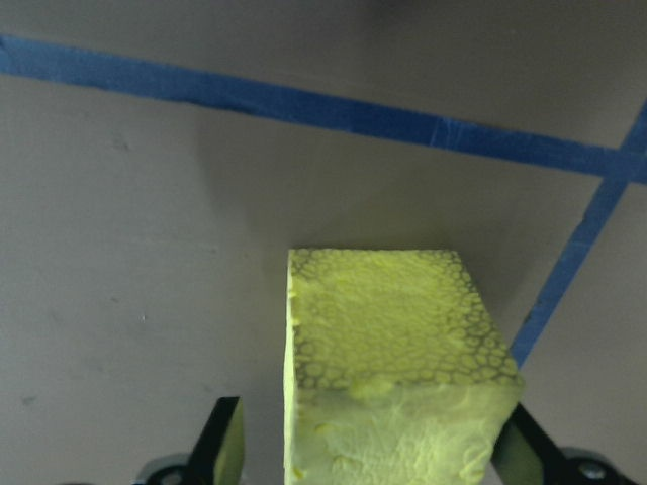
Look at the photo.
How far off is the surface at (318,86) from whoever took this picture?
[a] 349mm
[b] 133mm
[c] 215mm
[d] 564mm
=> [b]
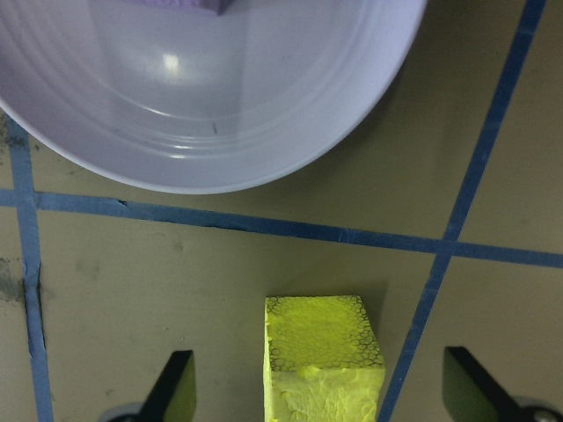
How far off is the surface at (456,186) from whoever took this picture?
[a] 230mm
[b] 391mm
=> [a]
